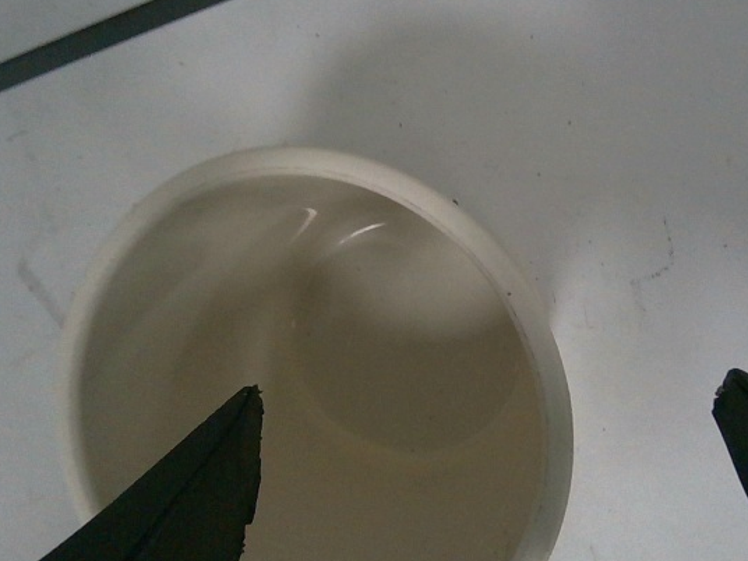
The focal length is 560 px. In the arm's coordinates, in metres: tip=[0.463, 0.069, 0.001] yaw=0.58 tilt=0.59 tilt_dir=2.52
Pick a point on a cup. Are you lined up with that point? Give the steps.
Cup: at (310, 275)
Where the gripper would land: (499, 344)
Gap right in the image ≈ -0.060 m
Gap up in the image ≈ 0.020 m
Image right, in the arm's axes = (cos(yaw), sin(yaw)) = (cos(0.58), sin(0.58)) = (0.836, 0.548)
Image up, in the arm's axes = (-sin(yaw), cos(yaw)) = (-0.548, 0.836)
Move = gap right * image right + gap up * image up = -0.060 * (0.836, 0.548) + 0.020 * (-0.548, 0.836) = (-0.061, -0.016) m
Target = tip + move = (0.463, 0.069) + (-0.061, -0.016) = (0.402, 0.053) m
Length of the move = sqrt((-0.061)^2 + (-0.016)^2) = 0.063 m
Lined up (within 0.02 m)? 0.063 >= 0.02, so no
